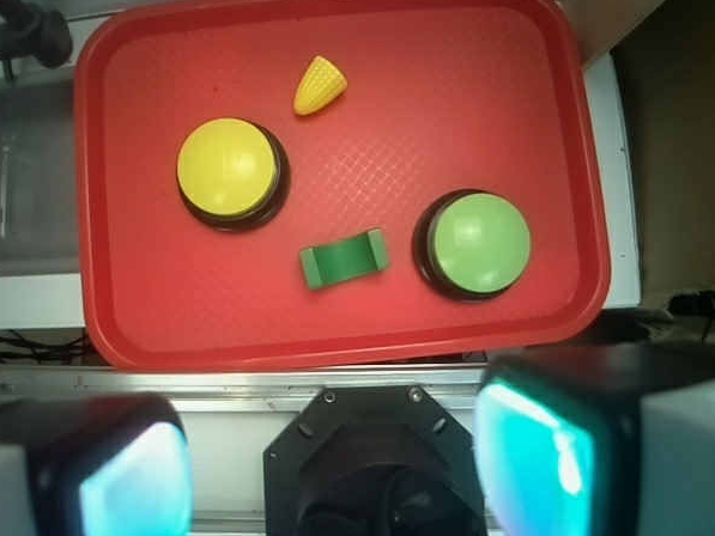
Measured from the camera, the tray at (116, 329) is 285 millimetres away.
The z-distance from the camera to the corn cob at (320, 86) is 296 millimetres.
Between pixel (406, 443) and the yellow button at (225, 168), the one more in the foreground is pixel (406, 443).
